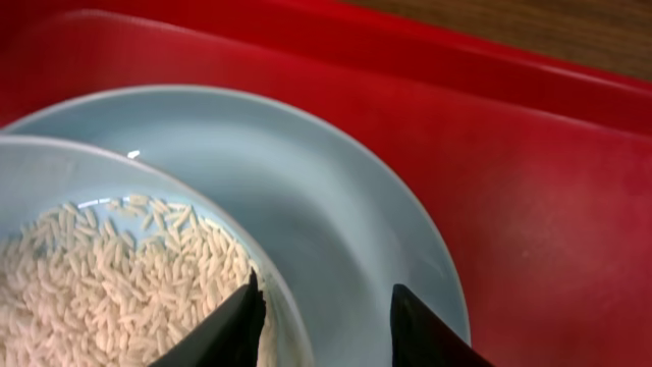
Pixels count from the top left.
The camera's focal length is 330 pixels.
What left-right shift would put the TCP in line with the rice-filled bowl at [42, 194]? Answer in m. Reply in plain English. The lateral move that lines the hand up with the rice-filled bowl at [42, 194] is 0.088 metres to the left.
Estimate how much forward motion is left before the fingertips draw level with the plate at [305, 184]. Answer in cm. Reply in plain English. The remaining forward travel before the fingers are even with the plate at [305, 184] is 3.7 centimetres.
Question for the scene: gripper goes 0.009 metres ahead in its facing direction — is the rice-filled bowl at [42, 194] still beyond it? yes
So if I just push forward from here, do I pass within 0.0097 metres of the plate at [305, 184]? no
